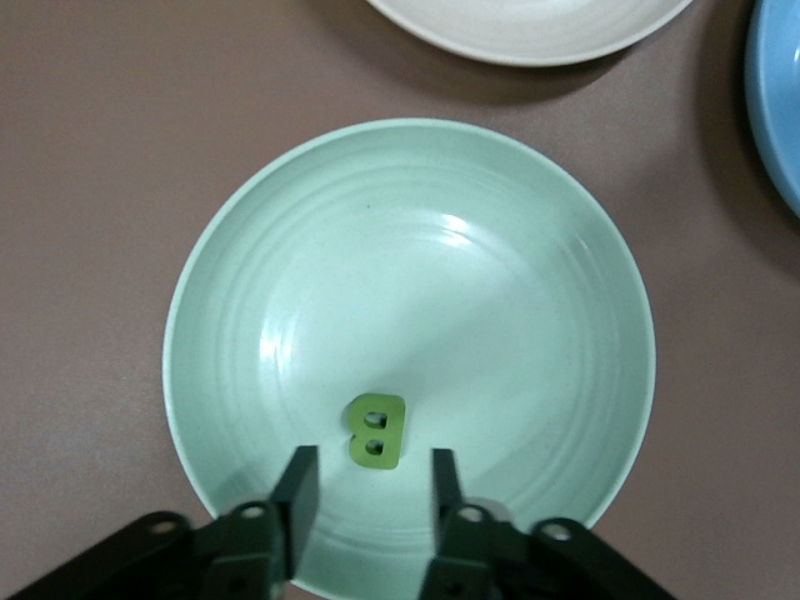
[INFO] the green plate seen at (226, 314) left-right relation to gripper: Left.
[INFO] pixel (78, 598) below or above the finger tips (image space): Below.
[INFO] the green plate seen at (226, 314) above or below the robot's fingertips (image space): Above.
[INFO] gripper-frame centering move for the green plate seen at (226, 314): Left 2.5 inches, up 2.2 inches.
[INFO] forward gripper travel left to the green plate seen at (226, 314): 1.6 inches.
